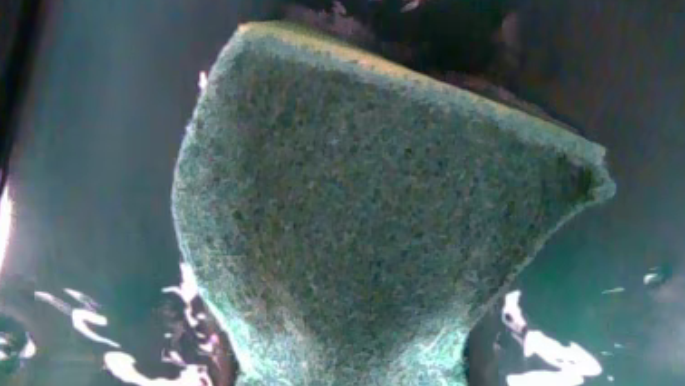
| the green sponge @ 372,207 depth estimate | 3 inches |
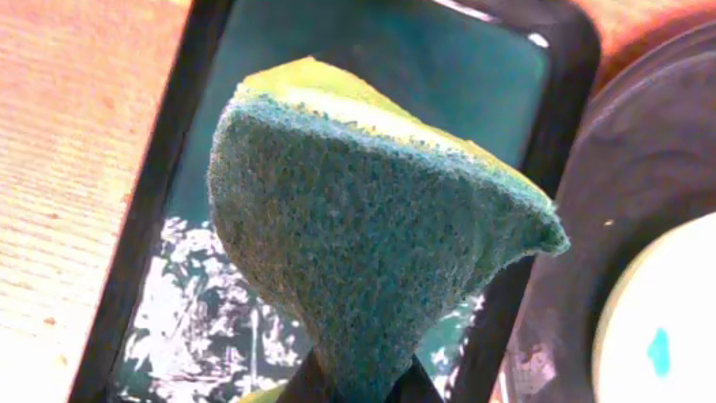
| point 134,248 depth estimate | 8 inches |
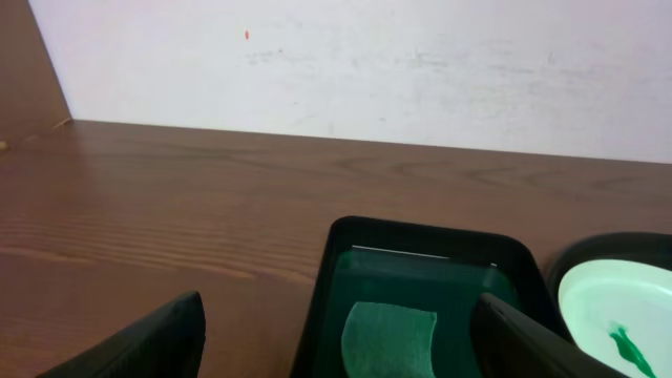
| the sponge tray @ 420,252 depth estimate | 14 inches |
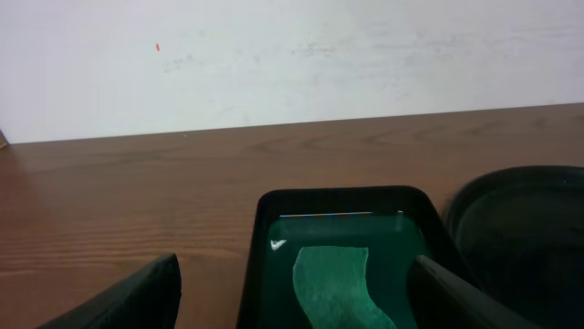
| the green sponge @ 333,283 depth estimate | 10 inches |
